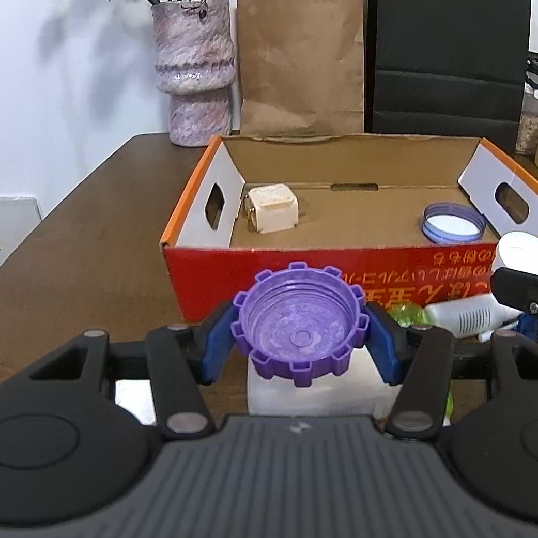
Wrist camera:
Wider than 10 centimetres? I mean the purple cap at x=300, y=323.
No

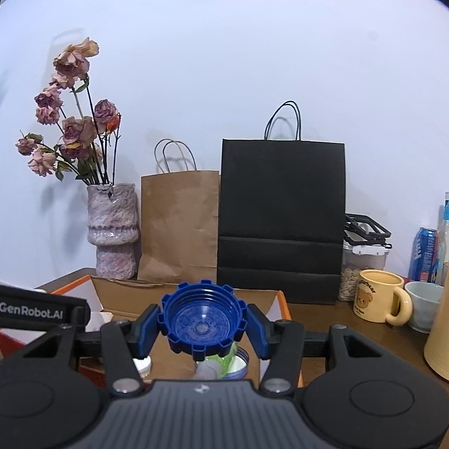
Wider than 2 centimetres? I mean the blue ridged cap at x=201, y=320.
Yes

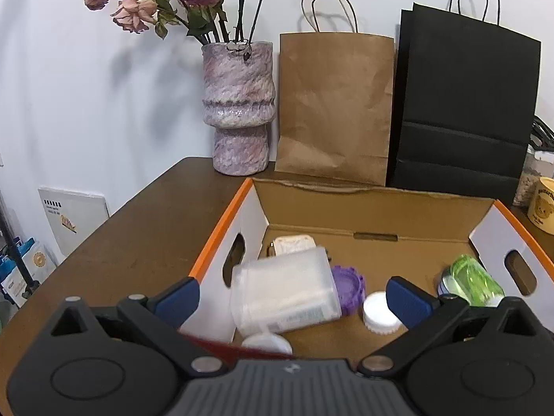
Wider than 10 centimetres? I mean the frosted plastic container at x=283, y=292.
No

